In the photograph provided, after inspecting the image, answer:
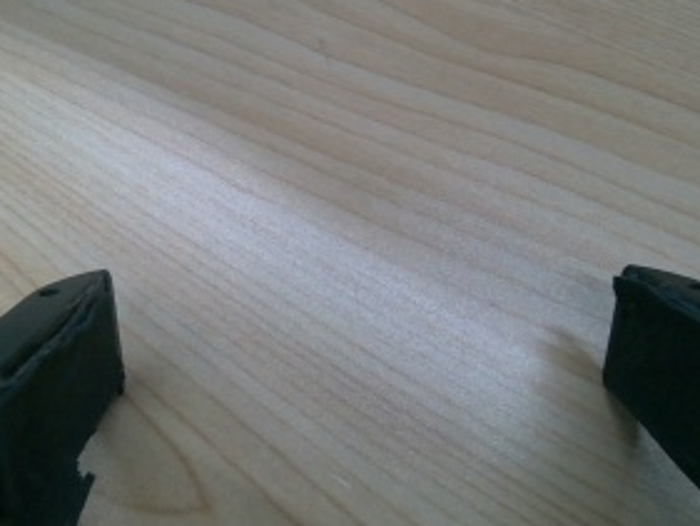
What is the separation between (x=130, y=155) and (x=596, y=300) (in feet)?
0.34

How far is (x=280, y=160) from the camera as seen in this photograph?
122 millimetres

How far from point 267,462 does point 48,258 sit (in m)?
0.06

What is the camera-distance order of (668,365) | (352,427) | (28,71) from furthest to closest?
(28,71)
(352,427)
(668,365)

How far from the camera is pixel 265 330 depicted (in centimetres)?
10.5

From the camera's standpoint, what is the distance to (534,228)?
0.390 feet

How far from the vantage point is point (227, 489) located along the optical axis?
93mm

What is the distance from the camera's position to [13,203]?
112mm

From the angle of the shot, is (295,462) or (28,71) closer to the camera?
(295,462)

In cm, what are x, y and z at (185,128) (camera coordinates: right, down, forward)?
(-3.9, -3.2, 12.4)

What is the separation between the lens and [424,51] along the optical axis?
0.14m

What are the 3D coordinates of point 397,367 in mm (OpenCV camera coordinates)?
(9, 20, 104)

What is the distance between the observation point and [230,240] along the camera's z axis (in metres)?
0.11

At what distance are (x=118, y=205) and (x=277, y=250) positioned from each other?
3.7cm

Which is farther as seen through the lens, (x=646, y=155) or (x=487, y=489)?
(x=646, y=155)

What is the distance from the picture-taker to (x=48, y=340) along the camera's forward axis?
0.211ft

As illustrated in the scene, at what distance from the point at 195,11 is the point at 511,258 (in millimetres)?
104

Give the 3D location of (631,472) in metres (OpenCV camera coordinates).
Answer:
(0.049, 0.037, 0.099)

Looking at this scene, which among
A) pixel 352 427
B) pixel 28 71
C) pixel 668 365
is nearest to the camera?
pixel 668 365

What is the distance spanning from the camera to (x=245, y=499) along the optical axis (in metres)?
0.09

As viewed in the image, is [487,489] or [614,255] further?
[614,255]

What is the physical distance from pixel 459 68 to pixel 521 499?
9.9cm

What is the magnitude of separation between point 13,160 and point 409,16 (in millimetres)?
105
